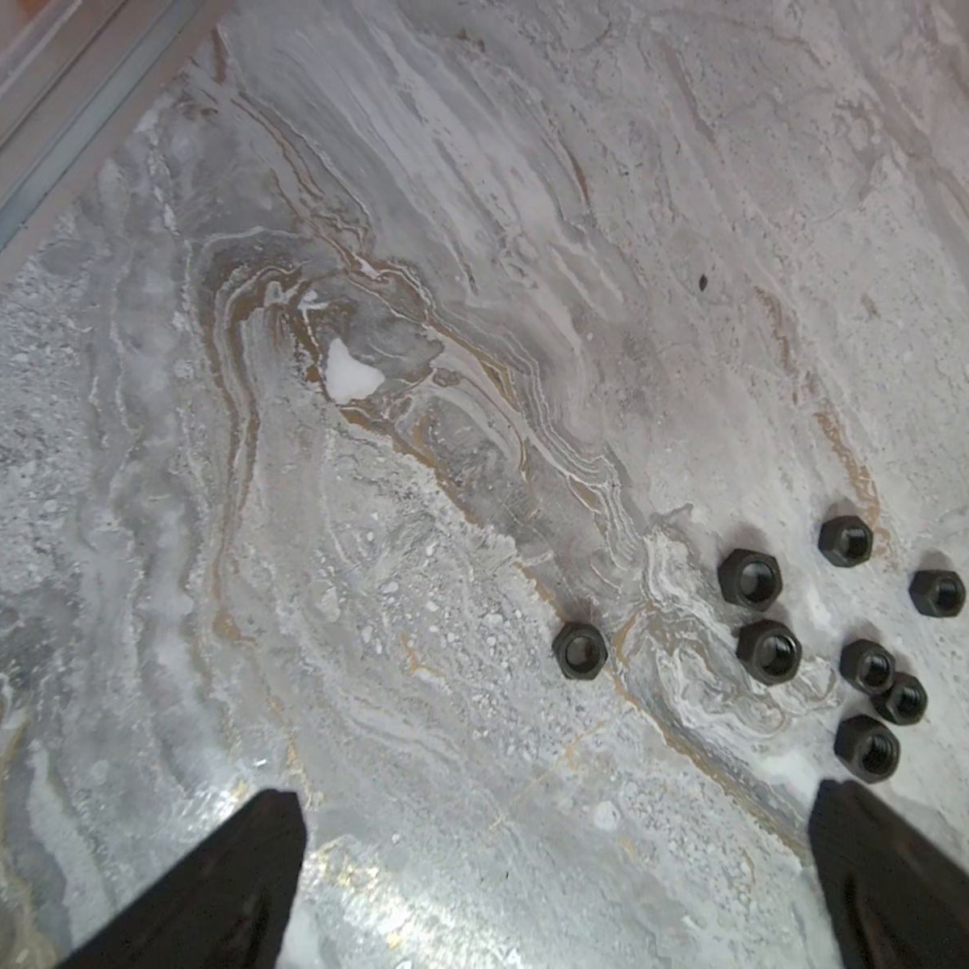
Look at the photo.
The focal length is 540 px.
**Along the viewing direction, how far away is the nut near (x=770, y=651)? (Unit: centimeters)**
Roughly 21 cm.

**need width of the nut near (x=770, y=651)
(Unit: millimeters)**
About 23 mm, judging by the image.

